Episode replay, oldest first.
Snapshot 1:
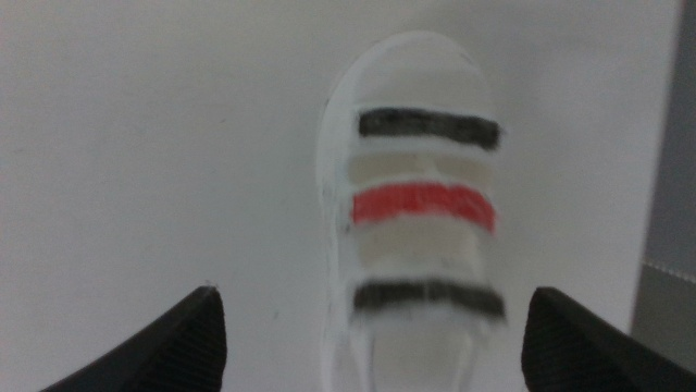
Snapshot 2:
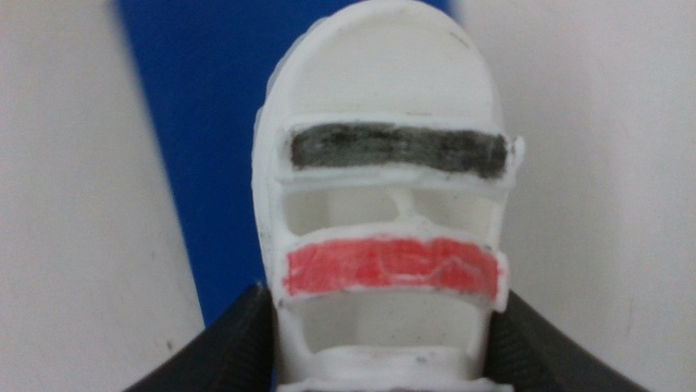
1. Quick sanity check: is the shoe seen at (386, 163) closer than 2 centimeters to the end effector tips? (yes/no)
no
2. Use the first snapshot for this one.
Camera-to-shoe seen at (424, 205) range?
13.7 centimeters
